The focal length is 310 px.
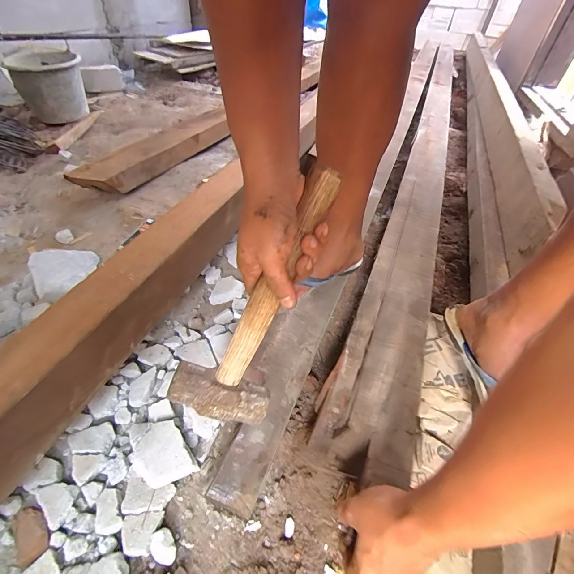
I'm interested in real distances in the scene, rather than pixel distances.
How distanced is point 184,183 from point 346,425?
0.868 m

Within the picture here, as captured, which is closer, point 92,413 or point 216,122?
point 92,413

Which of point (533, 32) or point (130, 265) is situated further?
point (533, 32)

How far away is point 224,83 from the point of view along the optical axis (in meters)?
0.259

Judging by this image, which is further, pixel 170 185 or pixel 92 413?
pixel 170 185

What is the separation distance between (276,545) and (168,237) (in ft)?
1.489

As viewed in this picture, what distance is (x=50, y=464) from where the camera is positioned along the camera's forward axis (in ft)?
1.412

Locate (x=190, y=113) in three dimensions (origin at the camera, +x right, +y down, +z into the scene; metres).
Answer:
(-0.511, -0.917, 1.669)

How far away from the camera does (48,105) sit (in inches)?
49.00

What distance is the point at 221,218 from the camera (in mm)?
604

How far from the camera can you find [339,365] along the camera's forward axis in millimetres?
458

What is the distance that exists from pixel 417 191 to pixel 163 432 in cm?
82.2

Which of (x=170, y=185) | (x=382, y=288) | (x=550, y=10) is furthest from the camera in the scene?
(x=550, y=10)

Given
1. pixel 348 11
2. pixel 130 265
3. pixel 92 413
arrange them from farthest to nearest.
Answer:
pixel 92 413 → pixel 130 265 → pixel 348 11

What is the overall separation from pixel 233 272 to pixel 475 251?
593 mm

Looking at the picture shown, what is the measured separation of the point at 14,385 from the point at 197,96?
195.5 cm

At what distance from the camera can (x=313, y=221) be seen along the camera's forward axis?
0.942 ft

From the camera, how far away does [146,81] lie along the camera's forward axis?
6.560 feet

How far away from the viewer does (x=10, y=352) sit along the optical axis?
32.8 cm

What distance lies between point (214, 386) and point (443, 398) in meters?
0.400

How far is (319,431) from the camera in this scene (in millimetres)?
412

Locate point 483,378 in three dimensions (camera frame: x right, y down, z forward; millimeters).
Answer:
(285, 132, 457)

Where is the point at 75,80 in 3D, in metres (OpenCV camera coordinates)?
(-0.884, -0.863, 1.316)
